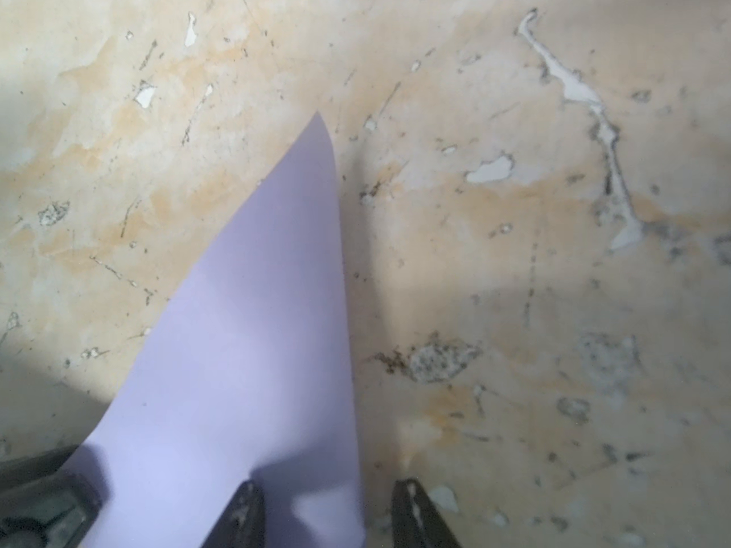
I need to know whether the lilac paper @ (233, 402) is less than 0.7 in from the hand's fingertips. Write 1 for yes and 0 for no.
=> 0
